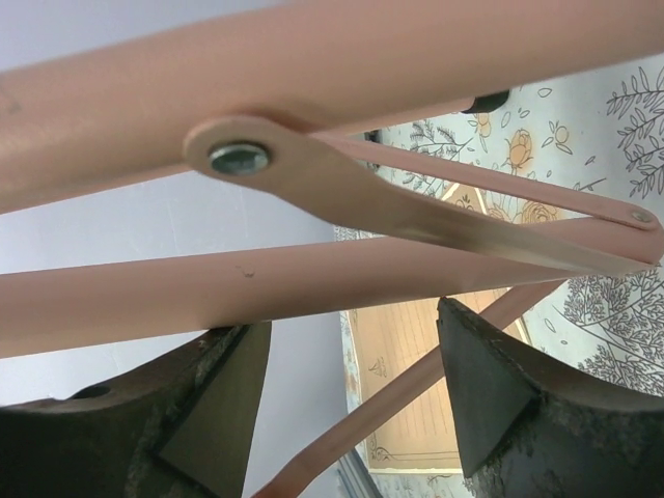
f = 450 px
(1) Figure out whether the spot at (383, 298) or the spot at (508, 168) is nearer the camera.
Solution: the spot at (383, 298)
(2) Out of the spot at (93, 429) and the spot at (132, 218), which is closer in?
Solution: the spot at (93, 429)
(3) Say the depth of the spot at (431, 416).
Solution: 35.3 centimeters
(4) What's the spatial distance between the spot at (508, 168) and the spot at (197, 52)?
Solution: 21.1 centimeters
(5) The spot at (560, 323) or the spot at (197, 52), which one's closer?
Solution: the spot at (197, 52)
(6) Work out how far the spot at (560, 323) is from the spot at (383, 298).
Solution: 13.5 centimeters
